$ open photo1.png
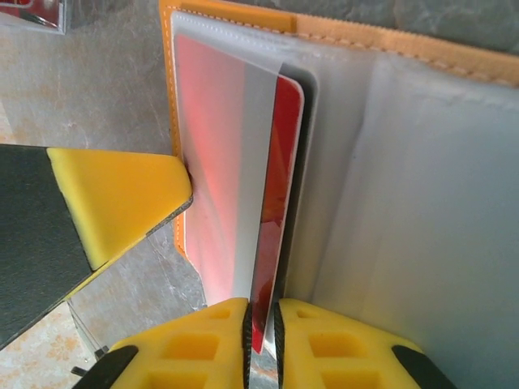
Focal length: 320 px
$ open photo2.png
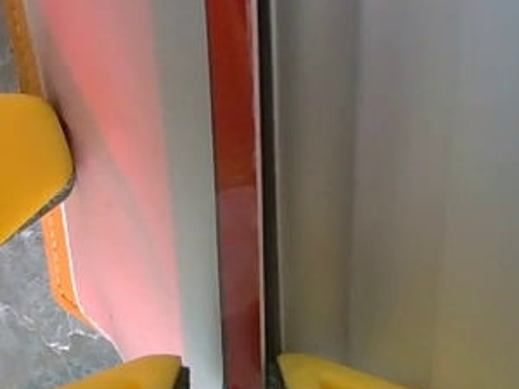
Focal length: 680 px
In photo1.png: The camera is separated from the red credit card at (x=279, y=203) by 7 centimetres.
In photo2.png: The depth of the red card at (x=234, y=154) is 8 centimetres.
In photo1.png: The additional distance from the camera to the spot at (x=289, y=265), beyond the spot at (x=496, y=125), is 4 centimetres.
